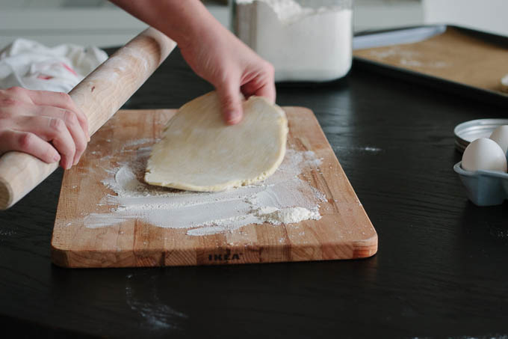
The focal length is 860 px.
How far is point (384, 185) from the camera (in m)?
1.00
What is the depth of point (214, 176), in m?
0.99
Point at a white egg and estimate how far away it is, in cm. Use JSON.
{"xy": [484, 156], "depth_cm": 91.0}
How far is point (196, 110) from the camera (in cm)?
111.3
